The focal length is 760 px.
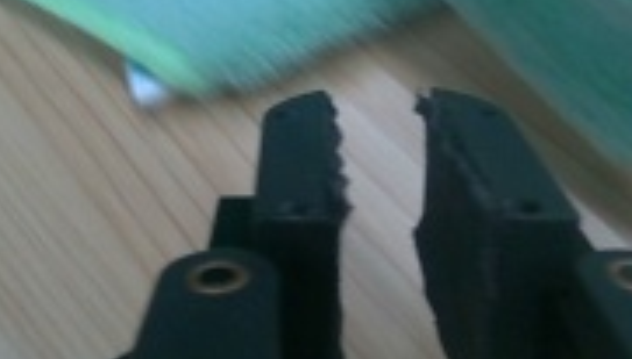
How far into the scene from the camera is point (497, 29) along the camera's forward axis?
149 millimetres

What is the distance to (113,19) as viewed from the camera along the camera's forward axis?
17.5 centimetres

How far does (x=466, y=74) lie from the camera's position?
15.9 centimetres

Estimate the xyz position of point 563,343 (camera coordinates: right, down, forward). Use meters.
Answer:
(0.025, 0.016, 0.078)

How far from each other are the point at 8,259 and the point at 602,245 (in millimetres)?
120

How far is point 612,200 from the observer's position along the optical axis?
0.471 ft

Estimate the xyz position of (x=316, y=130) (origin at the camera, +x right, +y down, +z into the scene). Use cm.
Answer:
(0.0, -0.6, 9.4)

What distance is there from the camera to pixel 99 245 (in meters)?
0.159

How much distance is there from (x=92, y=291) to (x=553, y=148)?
0.314ft

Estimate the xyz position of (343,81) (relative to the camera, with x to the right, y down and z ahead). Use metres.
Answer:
(0.006, -0.021, 0.164)

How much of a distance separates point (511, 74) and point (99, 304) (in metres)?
0.096

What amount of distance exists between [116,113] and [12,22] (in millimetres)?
44

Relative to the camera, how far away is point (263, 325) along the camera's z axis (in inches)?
2.63

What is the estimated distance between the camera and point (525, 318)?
0.259 ft

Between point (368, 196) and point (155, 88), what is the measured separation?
0.056 meters

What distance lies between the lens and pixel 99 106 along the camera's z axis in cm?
17.3

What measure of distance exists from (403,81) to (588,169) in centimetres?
4.2

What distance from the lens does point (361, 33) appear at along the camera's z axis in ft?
0.551

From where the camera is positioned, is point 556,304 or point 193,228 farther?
point 193,228
